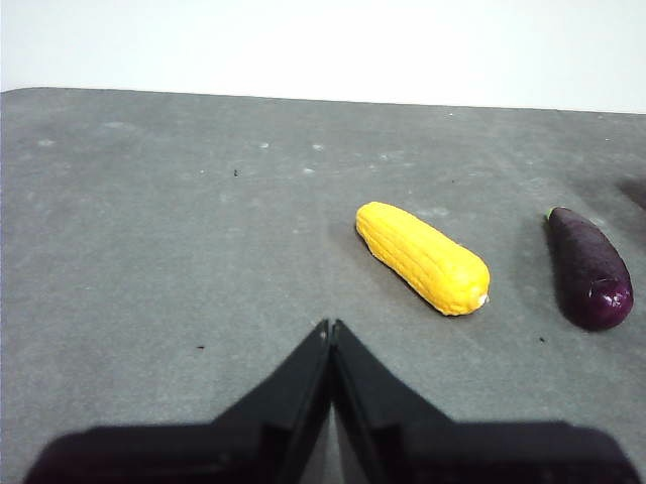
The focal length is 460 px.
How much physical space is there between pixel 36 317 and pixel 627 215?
514 millimetres

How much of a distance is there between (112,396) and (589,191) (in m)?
0.49

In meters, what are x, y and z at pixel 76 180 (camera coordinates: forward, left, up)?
(0.430, 0.237, 0.058)

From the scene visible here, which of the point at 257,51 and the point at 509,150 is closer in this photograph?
the point at 509,150

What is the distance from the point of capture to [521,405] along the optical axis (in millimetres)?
256

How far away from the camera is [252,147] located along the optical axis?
1.734 feet

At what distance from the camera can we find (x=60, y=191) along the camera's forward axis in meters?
0.41

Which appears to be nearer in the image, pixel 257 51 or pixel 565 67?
pixel 257 51

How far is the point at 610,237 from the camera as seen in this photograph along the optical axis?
42.2 centimetres

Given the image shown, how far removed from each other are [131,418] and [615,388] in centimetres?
27.0

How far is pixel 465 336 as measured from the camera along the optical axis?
299 millimetres

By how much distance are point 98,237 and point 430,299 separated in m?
0.26

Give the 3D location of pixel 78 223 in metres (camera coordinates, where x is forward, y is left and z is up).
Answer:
(0.372, 0.203, 0.016)

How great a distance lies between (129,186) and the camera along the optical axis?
43.1cm

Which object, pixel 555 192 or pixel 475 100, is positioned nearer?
pixel 555 192

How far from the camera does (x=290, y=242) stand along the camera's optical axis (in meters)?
0.37

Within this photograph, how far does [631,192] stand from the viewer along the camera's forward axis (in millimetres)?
505

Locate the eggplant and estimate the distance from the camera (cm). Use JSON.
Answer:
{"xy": [590, 267], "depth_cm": 31.8}
